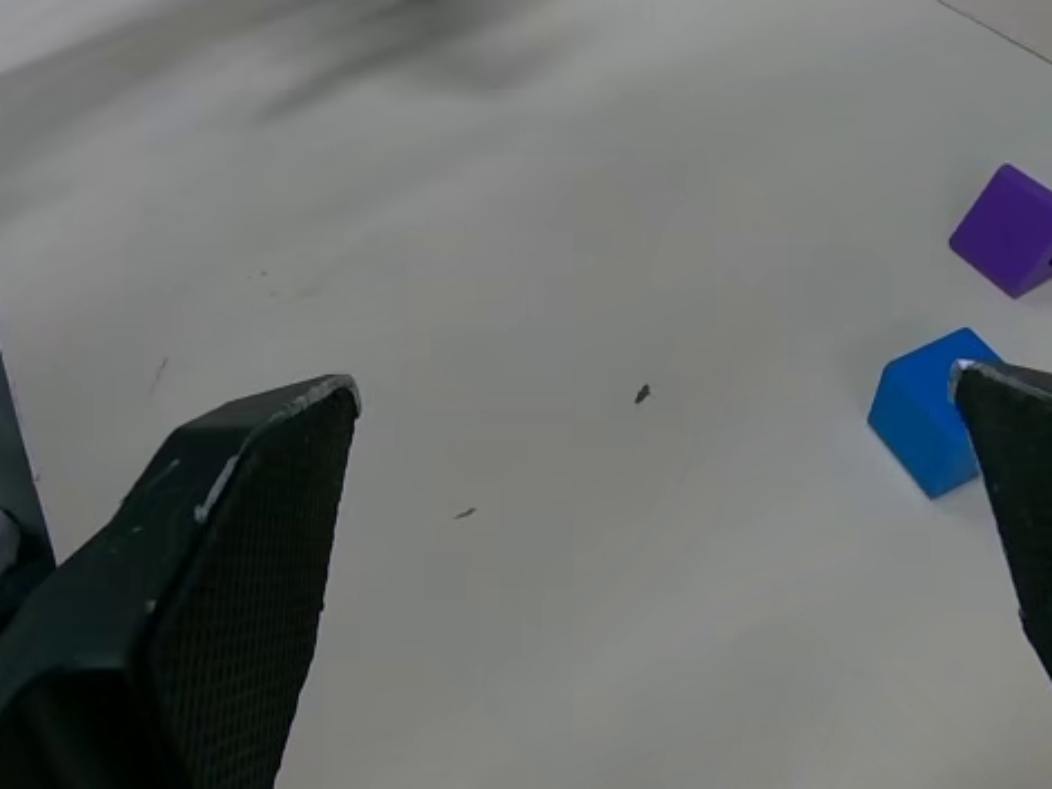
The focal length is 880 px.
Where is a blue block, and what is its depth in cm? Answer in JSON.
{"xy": [917, 422], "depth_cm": 22.8}
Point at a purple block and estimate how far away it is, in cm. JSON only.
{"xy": [1021, 232], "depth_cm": 27.2}
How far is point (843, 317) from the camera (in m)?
0.277
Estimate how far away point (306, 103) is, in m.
0.368
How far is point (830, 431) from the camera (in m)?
0.251
